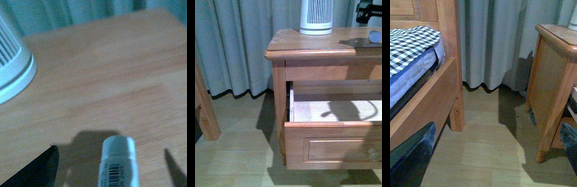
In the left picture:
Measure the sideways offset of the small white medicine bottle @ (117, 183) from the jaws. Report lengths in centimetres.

0.7 cm left

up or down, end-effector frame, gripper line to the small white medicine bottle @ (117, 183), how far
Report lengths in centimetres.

2.0 cm down

